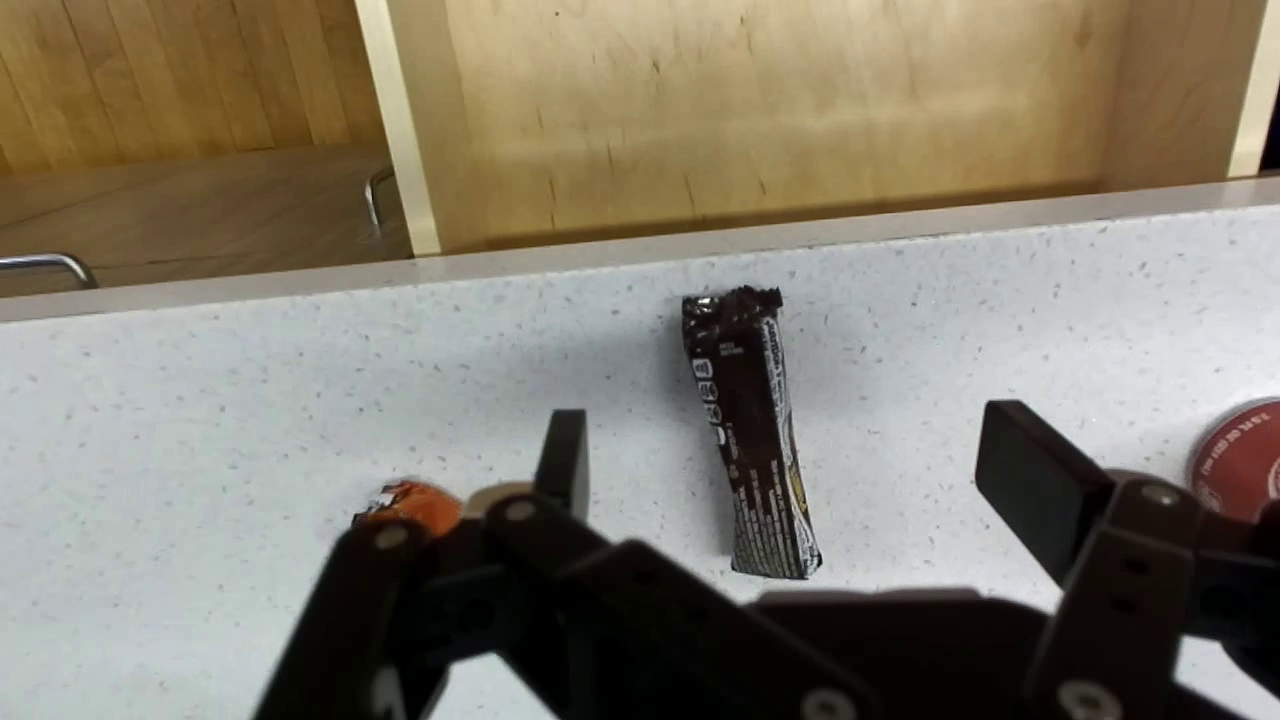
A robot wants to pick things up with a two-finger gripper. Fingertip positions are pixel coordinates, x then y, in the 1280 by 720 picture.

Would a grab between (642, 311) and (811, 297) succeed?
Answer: No

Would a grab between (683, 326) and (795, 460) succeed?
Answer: No

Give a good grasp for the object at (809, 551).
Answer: [[690, 442], [812, 421]]

